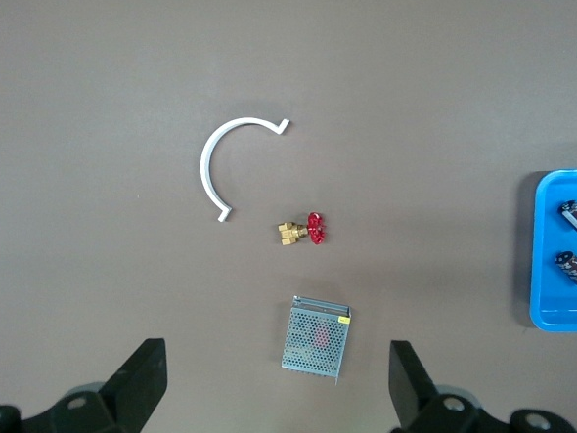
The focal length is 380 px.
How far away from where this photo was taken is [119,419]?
115 mm

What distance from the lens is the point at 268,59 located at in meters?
0.615

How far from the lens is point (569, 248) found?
23.76 inches

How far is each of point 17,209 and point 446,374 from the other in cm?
82.1

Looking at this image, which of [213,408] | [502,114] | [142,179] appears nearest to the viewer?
[502,114]

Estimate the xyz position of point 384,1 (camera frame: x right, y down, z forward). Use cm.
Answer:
(15.1, -33.8, 58.7)

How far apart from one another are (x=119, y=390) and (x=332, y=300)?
56.4 cm

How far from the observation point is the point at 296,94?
0.617 m

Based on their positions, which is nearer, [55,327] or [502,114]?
[502,114]

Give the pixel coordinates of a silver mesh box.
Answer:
(316, 337)

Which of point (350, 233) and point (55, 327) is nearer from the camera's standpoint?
point (350, 233)

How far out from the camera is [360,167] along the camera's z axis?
0.623 m

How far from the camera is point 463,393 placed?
2.157ft

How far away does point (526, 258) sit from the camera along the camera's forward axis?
61.7 cm

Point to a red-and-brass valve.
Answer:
(301, 230)

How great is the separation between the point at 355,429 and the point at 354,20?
2.326 ft

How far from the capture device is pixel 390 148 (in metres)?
0.615

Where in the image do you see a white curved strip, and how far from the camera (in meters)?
(204, 162), 0.630 meters

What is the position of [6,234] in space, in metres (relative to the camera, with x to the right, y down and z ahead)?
(-0.511, 0.032, 0.699)

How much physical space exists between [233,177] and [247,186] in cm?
2.9
